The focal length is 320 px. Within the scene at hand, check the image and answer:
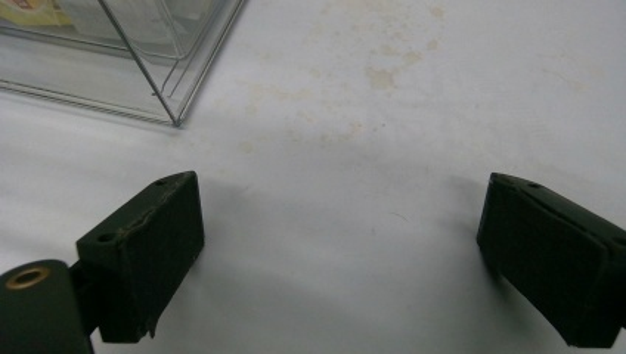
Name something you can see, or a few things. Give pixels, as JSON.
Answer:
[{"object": "box", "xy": [148, 67]}]

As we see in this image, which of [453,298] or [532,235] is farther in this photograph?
[453,298]

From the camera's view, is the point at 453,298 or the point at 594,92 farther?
the point at 594,92

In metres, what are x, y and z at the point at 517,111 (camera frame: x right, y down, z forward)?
(0.079, -0.025, 0.122)

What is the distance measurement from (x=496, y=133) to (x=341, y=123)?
57mm

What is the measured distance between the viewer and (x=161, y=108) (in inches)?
4.74

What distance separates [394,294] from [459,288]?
0.064ft

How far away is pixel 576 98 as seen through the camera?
12.6cm

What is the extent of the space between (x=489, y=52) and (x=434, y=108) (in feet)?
0.136

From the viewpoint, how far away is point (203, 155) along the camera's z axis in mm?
113

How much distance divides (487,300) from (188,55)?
0.138 metres

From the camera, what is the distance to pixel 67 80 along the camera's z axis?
0.126 meters

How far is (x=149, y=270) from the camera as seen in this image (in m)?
0.065

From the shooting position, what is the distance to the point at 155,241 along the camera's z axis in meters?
0.067

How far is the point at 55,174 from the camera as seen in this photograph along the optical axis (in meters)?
0.109

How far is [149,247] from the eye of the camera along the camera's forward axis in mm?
65

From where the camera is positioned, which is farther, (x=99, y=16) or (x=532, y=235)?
(x=99, y=16)

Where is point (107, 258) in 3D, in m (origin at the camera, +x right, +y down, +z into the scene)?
(-0.036, 0.015, 0.057)
